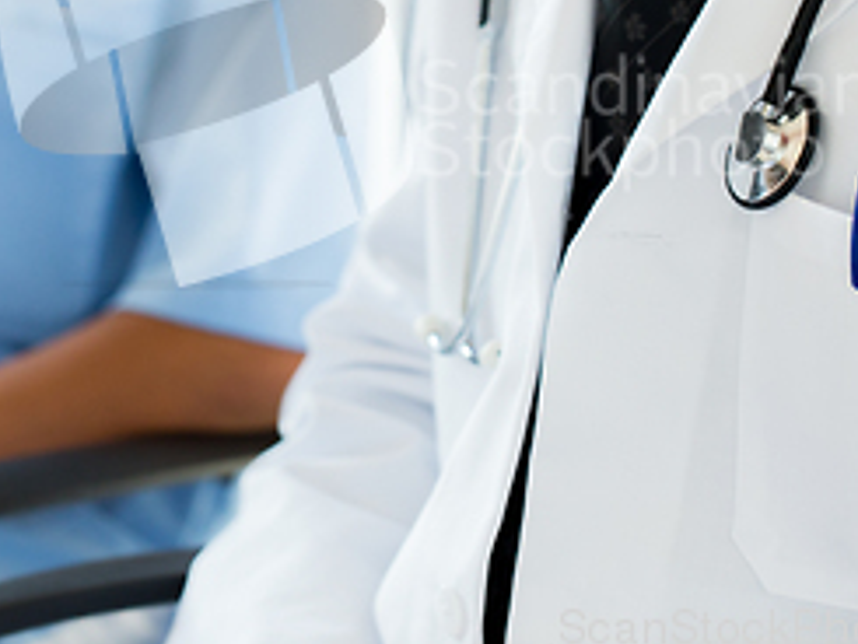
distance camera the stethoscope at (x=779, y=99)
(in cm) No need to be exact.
Approx. 88 centimetres.
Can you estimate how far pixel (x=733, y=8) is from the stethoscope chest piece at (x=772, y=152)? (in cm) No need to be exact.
Approx. 6 centimetres.
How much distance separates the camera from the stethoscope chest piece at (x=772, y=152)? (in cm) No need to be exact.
Approx. 88 centimetres.
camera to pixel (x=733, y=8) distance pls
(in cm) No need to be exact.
Approx. 91 centimetres.
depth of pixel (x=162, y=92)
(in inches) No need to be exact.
Approx. 46 inches.
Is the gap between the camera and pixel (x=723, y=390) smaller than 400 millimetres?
No.
